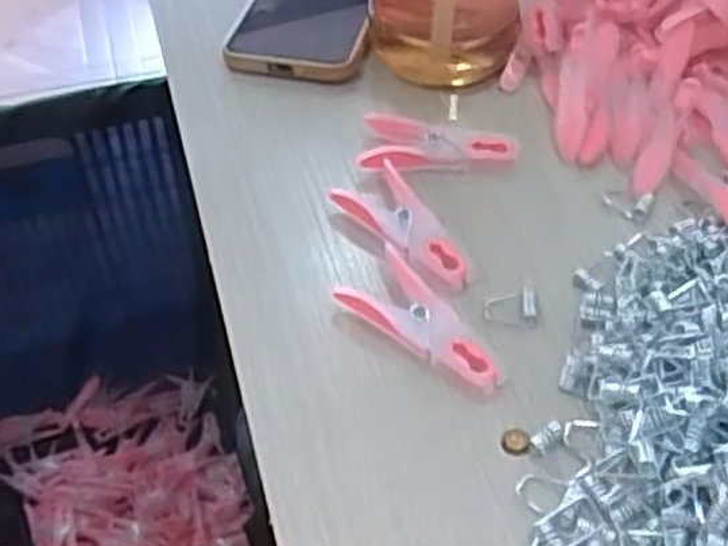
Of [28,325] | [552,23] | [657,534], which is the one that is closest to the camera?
[657,534]

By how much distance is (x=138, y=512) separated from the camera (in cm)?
111.0

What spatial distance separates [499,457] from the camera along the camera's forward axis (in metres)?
0.346

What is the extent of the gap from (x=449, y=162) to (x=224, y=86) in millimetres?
153

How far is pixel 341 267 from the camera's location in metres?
0.422

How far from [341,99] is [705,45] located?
19.6cm

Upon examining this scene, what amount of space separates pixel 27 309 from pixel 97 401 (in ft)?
0.540

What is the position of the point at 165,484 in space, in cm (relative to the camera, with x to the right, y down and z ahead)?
(-23.7, 25.3, 111.9)

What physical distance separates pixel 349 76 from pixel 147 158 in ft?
2.226

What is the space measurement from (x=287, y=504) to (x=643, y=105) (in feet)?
0.885

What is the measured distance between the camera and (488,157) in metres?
0.450

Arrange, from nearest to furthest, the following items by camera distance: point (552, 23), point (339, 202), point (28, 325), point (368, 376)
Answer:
1. point (368, 376)
2. point (339, 202)
3. point (552, 23)
4. point (28, 325)

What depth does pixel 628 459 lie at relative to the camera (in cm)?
33.1

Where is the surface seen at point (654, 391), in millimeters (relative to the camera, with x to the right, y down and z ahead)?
(110, 45, 342)

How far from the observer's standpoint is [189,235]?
4.016ft

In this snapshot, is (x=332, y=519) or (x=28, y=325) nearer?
(x=332, y=519)

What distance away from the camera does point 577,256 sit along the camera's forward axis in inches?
16.07

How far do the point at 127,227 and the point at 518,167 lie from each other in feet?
2.789

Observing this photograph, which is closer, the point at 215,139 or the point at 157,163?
the point at 215,139

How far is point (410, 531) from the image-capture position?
0.328m

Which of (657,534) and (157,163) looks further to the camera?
(157,163)

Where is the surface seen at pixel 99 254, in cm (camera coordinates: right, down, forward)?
(-34.6, -2.5, 122.1)

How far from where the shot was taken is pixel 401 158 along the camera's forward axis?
1.474 ft
